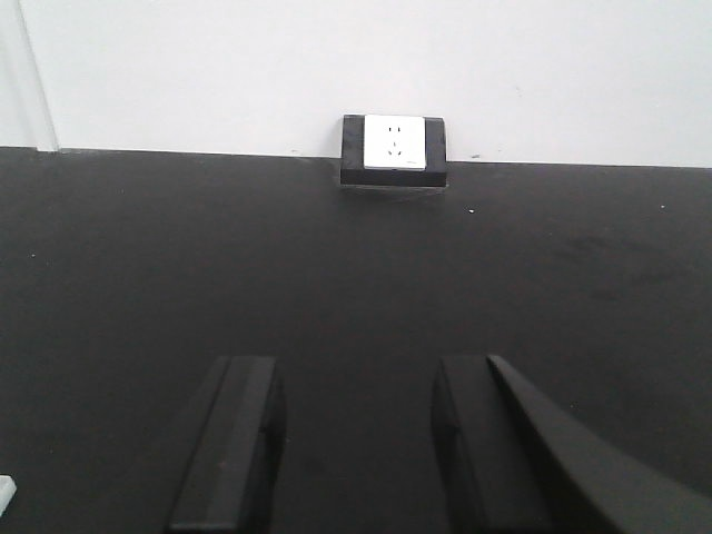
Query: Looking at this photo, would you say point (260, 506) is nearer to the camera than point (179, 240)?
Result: Yep
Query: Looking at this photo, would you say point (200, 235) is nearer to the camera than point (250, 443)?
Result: Nope
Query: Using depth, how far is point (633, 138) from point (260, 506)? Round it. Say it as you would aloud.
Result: Eighty-six centimetres
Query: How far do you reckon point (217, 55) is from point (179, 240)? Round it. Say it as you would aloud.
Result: Twenty-eight centimetres
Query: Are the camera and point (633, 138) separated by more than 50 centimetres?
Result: Yep
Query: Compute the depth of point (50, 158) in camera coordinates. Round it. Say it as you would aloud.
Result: Seventy-nine centimetres
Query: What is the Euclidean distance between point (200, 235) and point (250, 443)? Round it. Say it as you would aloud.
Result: Fifty-seven centimetres
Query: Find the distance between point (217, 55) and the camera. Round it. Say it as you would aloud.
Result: Seventy-four centimetres
